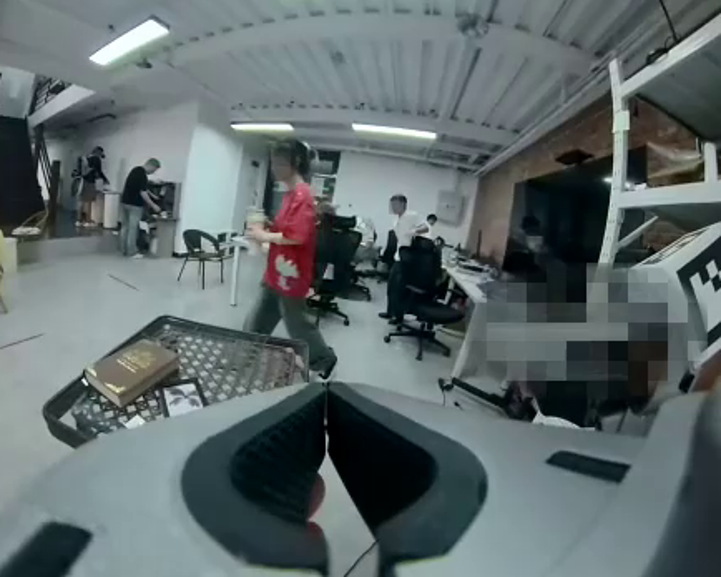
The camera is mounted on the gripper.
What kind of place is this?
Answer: An open office or workshop
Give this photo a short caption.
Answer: Gripper's view of a busy workspace
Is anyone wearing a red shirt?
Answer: Yes, one person is.
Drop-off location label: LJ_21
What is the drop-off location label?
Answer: LJ_21
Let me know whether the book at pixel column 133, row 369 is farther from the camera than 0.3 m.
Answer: Yes
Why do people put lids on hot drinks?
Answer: Lids help keep drinks warm and prevent spills.
